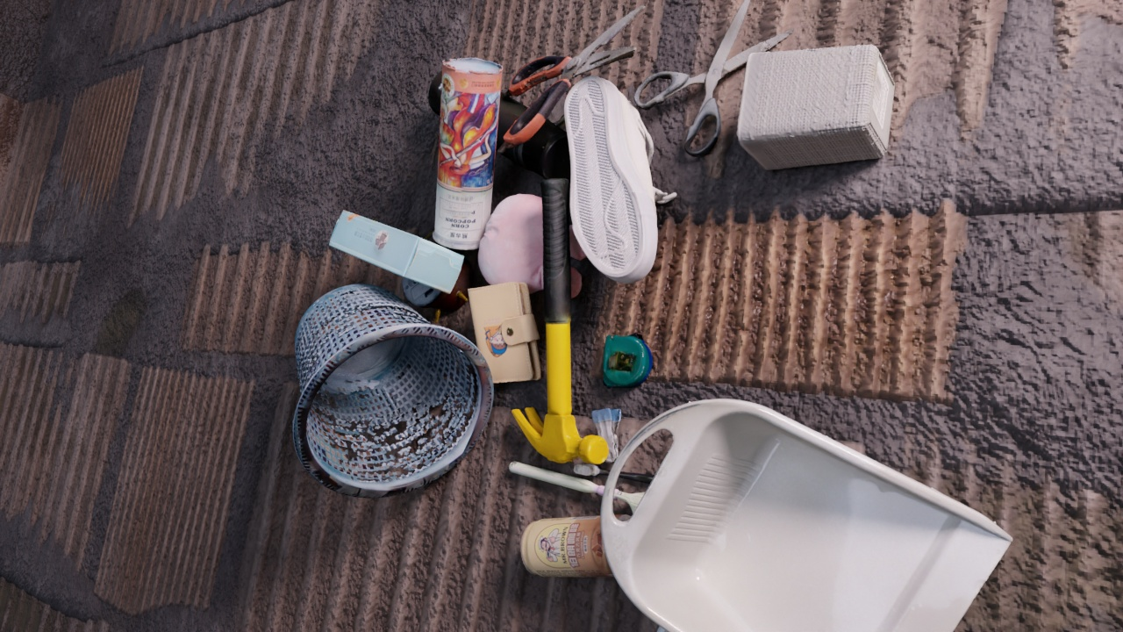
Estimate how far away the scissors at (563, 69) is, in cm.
88.5
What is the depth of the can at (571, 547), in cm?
80.5
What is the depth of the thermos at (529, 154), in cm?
100.4
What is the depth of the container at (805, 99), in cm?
73.6
